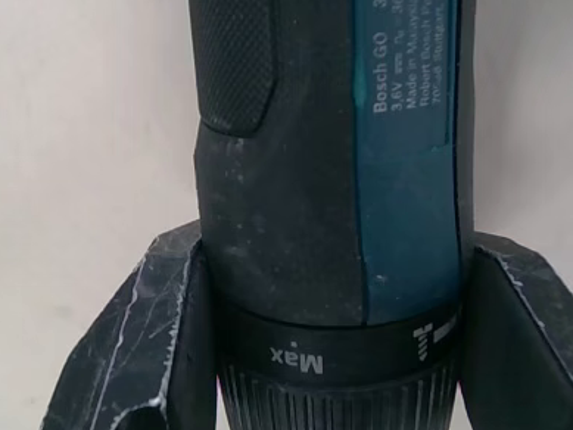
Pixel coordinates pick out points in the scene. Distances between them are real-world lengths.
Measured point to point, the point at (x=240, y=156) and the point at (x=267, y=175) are 4 mm apart.
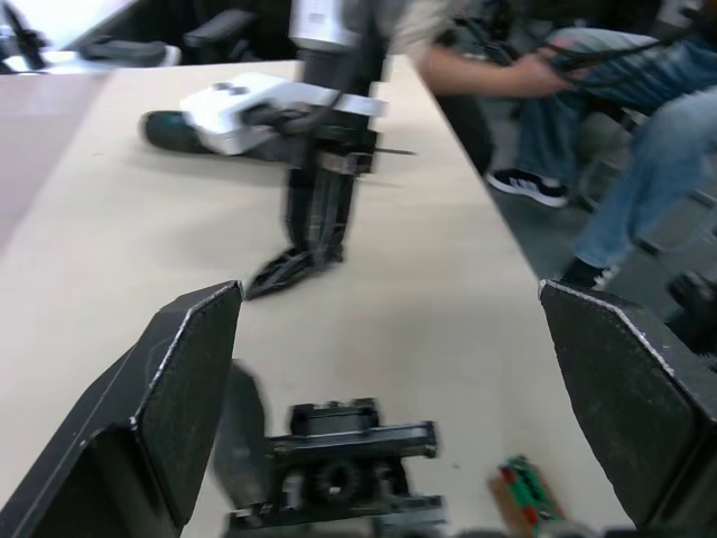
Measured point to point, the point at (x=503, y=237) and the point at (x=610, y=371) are 278 mm apart.
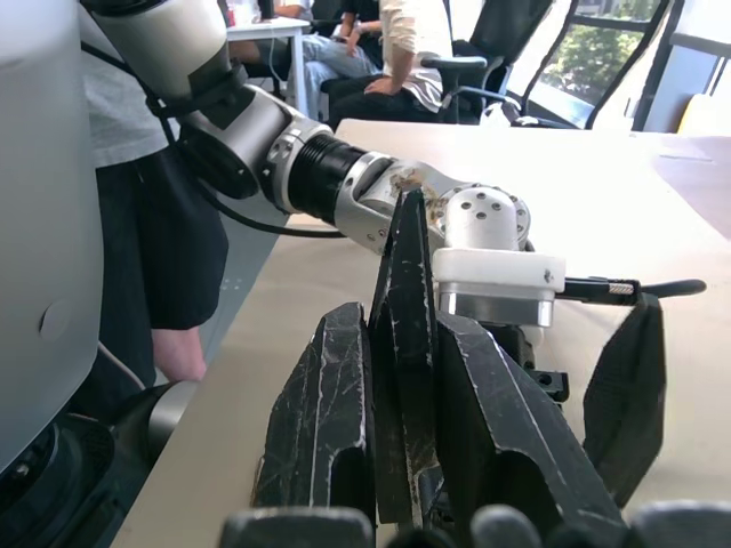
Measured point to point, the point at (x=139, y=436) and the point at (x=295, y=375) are 351 mm apart.
